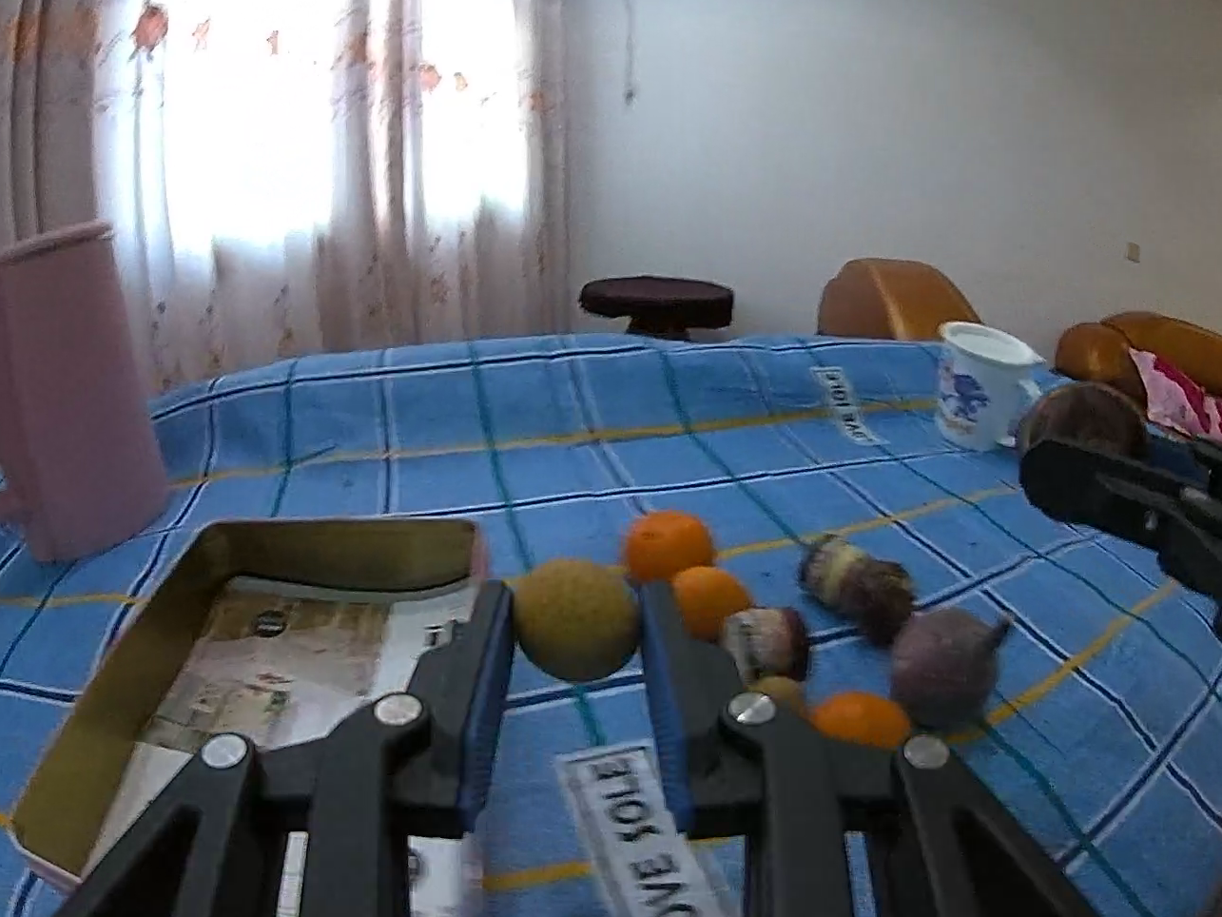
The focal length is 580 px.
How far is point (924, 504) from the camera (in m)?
0.349
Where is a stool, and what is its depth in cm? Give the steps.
Pixel: (654, 302)
Opposite edges: (578, 299), (733, 314)
Apparent span = √((733 - 578)² + (314 - 299)²) = 156 px
True span ≈ 59.1 cm
Depth = focal length · true span / apparent span = 580 · 59.1 / 156 = 219.7 cm
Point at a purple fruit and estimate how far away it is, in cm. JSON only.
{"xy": [944, 663], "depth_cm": 17.7}
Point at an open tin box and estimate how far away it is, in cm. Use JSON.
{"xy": [145, 658], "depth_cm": 18.4}
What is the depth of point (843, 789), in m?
0.063
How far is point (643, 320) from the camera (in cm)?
213.5
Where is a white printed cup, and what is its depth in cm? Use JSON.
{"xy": [978, 384], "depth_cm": 41.3}
